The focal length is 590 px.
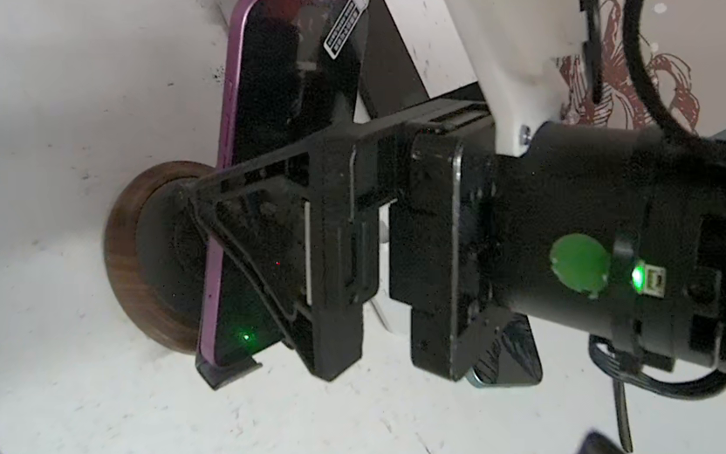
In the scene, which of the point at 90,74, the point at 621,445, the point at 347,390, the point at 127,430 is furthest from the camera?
the point at 621,445

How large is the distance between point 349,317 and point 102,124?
7.36 inches

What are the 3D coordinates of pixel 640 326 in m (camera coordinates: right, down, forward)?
(0.069, 0.022, 0.167)

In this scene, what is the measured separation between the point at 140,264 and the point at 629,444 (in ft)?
1.235

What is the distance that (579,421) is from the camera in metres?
0.453

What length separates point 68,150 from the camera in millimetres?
270

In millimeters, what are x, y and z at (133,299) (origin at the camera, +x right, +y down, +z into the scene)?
(-105, 30, 264)

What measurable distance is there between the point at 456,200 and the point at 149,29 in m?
0.252

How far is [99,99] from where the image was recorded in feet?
0.952

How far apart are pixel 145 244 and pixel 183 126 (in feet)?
0.258

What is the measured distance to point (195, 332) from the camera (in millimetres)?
275

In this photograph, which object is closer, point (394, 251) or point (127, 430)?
point (394, 251)

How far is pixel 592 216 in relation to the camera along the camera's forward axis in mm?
164

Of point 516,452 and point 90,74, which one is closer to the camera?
point 90,74

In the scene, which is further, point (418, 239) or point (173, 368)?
point (173, 368)

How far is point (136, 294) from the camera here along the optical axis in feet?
0.866

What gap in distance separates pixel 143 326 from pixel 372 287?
14.1 cm

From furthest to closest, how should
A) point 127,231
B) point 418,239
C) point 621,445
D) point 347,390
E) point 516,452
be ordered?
point 621,445 > point 516,452 > point 347,390 > point 127,231 > point 418,239

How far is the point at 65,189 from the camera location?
0.263 m

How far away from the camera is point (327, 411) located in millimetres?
318

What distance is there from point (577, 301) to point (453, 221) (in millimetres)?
41

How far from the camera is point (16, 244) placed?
24.1 centimetres

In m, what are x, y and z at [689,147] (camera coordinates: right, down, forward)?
(0.083, -0.020, 0.163)
